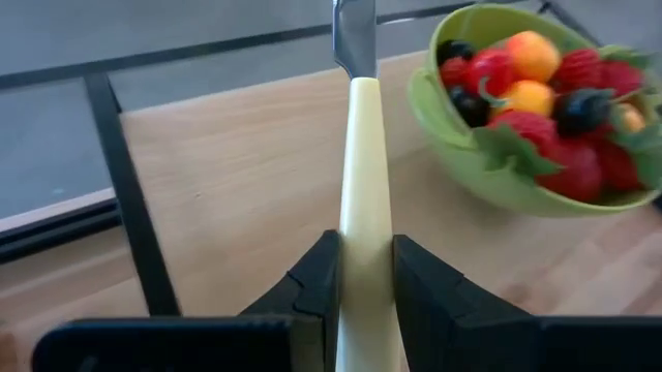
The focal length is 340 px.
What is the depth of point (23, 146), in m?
1.152
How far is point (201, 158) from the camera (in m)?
0.204
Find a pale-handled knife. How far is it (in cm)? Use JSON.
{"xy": [368, 342], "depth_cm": 9.6}
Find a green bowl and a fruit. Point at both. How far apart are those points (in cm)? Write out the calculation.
Green bowl: at (498, 185), depth ~ 16.8 cm
Fruit: at (534, 53), depth ~ 18.0 cm
Offset across the image ~ 7.6 cm
Depth offset = 18.0 - 16.8 = 1.2 cm
Distance = sqrt(offset across the image**2 + depth offset**2) = sqrt(7.6**2 + 1.2**2) = 7.7 cm
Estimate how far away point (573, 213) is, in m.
0.163
